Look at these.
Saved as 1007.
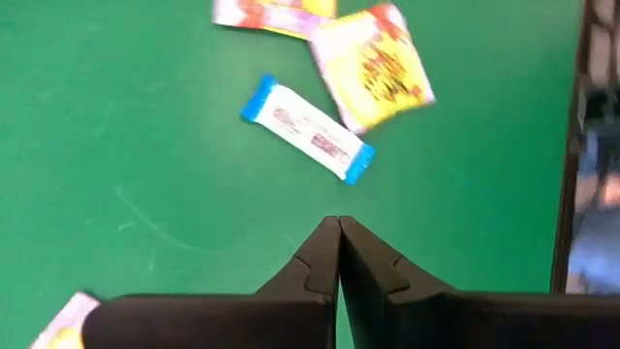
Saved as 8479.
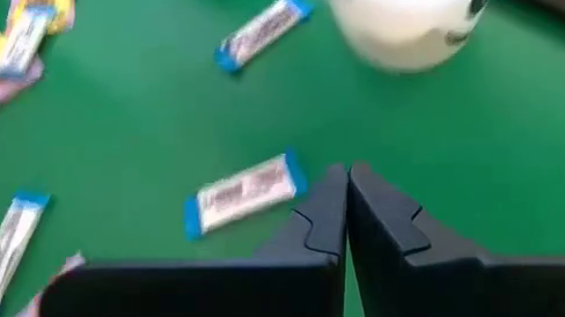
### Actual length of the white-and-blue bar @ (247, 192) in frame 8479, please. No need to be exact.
9 cm

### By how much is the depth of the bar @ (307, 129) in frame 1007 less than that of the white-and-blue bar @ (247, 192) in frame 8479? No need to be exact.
6 cm

